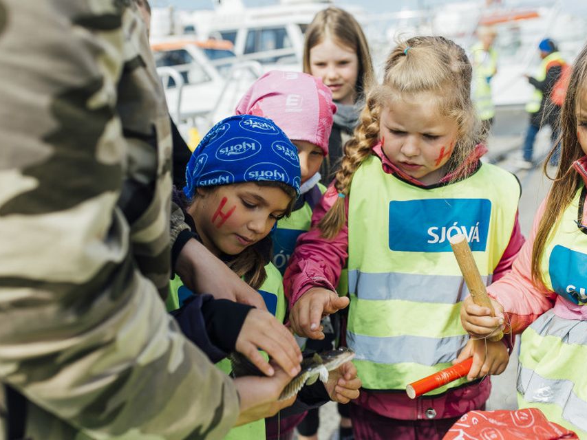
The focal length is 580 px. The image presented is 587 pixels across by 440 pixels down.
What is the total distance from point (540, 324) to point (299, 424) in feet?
5.10

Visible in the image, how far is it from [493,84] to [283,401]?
13.7m

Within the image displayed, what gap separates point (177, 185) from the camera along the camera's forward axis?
2098 mm

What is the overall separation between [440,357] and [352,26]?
6.47 feet

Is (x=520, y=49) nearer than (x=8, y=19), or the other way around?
(x=8, y=19)

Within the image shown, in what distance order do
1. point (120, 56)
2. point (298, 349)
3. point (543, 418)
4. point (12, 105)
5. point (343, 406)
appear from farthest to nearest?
1. point (343, 406)
2. point (543, 418)
3. point (298, 349)
4. point (120, 56)
5. point (12, 105)

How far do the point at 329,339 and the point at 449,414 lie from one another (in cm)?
74

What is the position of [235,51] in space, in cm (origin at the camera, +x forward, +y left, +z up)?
(1203, 120, 350)

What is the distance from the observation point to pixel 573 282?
57.8 inches

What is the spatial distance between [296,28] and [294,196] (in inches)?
422

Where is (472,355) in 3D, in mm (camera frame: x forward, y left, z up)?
(1793, -558, -424)

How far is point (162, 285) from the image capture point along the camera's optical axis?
976mm

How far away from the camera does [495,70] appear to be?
9.67 m

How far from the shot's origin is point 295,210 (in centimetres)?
225

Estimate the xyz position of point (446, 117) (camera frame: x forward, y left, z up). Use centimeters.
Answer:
(188, -50, 34)

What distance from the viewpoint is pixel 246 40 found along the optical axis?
12157 millimetres

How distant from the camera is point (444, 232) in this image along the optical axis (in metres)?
1.93

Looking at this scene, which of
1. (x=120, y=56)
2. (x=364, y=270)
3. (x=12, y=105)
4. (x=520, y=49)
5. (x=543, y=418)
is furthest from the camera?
(x=520, y=49)

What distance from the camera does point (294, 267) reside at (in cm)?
193

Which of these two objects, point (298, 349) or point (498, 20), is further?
point (498, 20)

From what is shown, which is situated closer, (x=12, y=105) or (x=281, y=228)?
(x=12, y=105)

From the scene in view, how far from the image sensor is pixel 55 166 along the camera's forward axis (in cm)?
65

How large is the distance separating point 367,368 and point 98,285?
1.35 meters
